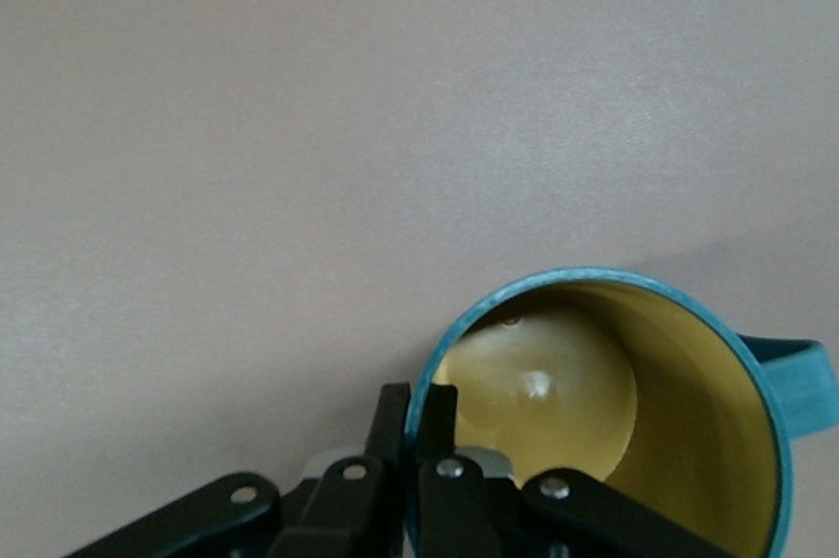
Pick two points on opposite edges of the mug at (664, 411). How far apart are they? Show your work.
Real span ~ 8.3 cm
Endpoints: (449, 328), (790, 460)
Span in pixels = sqrt((790 - 449)**2 + (460 - 328)**2) = 366 px
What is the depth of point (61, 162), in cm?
24.5
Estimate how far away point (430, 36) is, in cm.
24.7
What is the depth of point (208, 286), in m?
0.24
